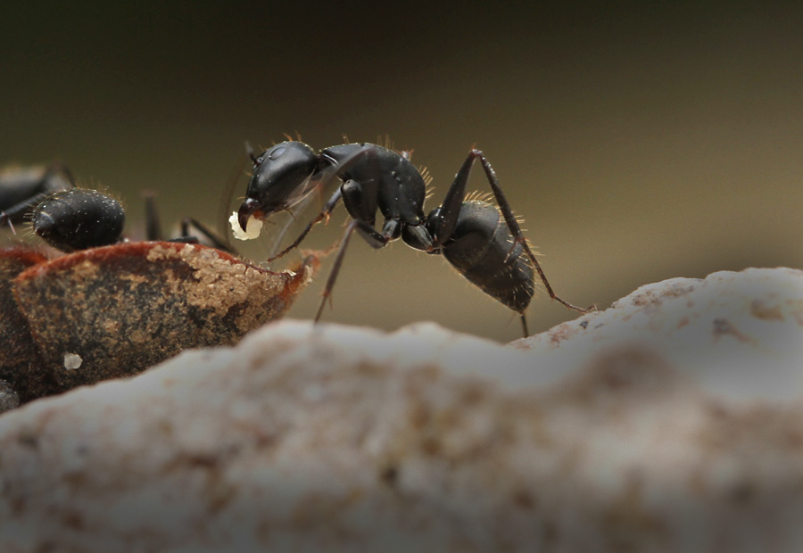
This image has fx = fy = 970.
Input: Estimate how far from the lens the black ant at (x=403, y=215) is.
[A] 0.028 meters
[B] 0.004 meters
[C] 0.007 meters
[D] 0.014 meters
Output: [A] 0.028 meters
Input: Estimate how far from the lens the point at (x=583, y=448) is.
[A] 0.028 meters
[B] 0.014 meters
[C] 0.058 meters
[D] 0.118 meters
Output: [B] 0.014 meters
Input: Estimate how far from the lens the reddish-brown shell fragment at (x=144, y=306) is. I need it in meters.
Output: 0.020 meters
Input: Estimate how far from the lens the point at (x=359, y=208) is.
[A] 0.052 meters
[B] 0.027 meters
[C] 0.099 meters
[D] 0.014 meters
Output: [B] 0.027 meters
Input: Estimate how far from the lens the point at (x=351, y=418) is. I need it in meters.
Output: 0.015 meters
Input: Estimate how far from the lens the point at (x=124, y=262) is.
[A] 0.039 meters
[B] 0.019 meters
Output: [B] 0.019 meters
